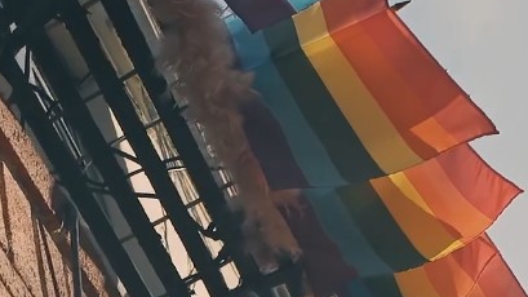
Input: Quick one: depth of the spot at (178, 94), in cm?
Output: 279.8 cm
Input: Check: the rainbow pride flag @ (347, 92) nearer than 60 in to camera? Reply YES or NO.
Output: NO
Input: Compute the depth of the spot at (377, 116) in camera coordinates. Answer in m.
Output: 2.755 m
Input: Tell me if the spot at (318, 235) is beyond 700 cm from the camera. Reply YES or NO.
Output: NO
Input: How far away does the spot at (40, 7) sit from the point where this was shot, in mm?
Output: 2460 mm
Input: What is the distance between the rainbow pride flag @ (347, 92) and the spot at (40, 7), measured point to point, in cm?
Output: 65.9 cm
